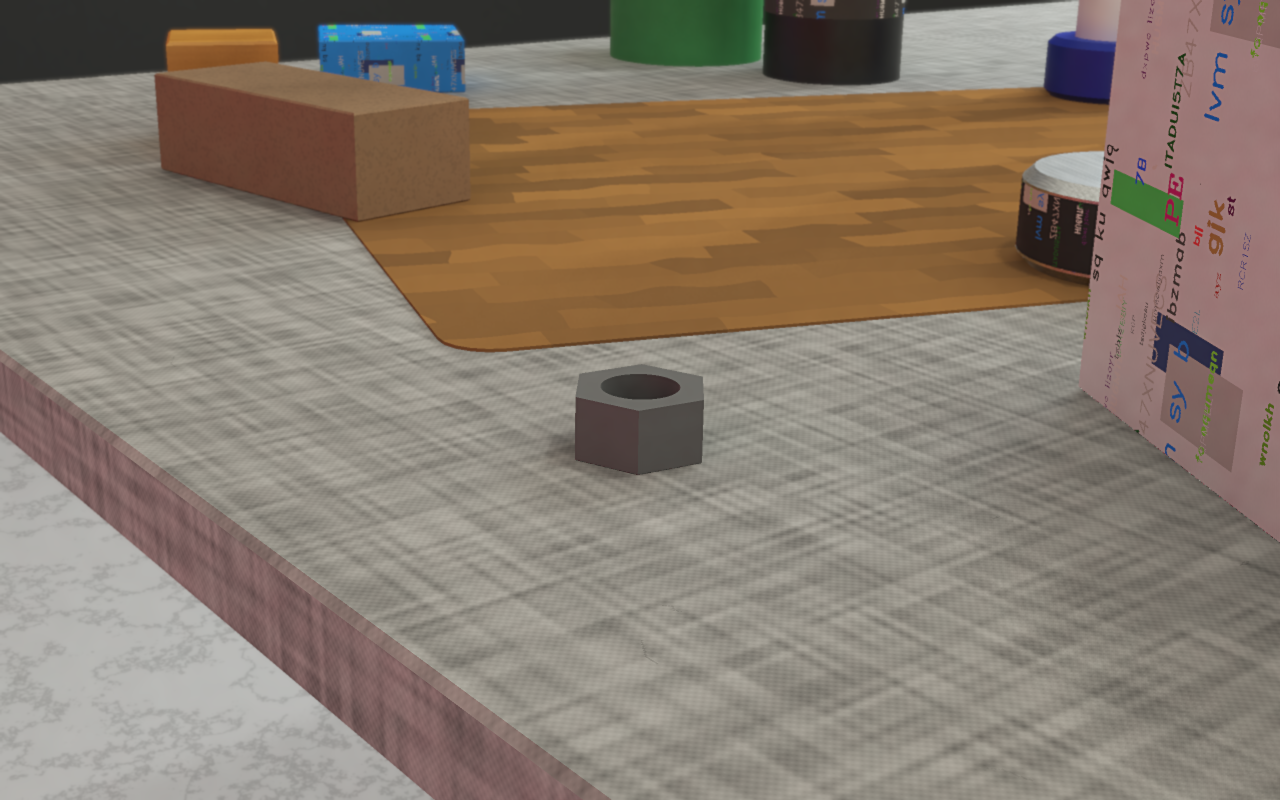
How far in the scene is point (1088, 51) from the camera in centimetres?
96.3

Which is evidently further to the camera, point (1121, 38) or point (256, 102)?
point (256, 102)

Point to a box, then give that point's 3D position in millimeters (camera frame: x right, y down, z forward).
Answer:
(315,138), at (-129, -104, 663)

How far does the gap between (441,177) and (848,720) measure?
42.7 centimetres

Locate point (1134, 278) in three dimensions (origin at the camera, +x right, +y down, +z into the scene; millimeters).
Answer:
(132, -32, 444)

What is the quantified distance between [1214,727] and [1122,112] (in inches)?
7.92

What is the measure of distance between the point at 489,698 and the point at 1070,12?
128.8 centimetres

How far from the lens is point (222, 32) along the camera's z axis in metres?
0.810

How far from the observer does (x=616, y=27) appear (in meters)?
1.120

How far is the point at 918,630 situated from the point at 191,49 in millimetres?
553

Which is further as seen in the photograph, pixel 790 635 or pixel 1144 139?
pixel 1144 139

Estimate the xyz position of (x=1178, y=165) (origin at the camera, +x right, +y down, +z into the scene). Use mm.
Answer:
(135, -59, 418)

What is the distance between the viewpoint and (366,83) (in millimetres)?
715

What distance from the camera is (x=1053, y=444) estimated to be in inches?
17.24

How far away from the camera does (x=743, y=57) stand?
43.78 inches

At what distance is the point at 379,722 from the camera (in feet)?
1.101

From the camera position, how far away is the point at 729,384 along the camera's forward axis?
48.0 cm

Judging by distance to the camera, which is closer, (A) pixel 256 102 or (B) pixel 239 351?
(B) pixel 239 351
